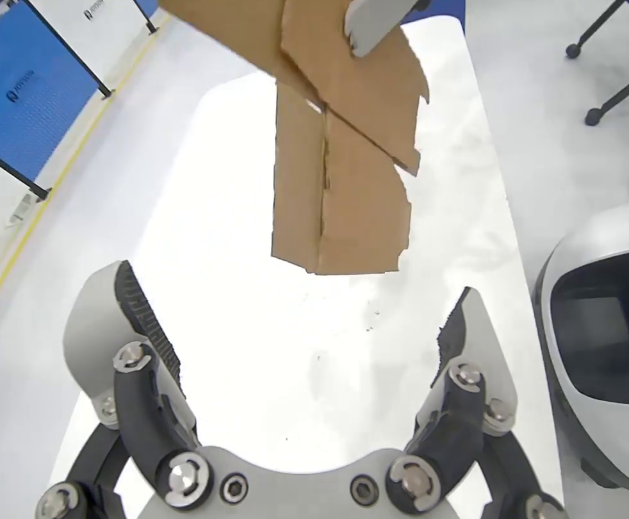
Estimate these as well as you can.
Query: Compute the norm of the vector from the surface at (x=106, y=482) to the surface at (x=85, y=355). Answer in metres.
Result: Just about 0.03 metres.
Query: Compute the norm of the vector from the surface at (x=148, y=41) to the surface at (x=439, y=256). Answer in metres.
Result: Just about 5.00 metres.
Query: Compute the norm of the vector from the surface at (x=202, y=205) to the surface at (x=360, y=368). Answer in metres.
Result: Just about 0.41 metres.
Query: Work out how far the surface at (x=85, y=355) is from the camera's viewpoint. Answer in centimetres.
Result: I'd say 8 centimetres.
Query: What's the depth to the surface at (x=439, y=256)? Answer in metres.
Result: Approximately 0.36 metres.
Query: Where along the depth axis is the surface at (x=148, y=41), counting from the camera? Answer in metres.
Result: I'd say 3.82 metres.
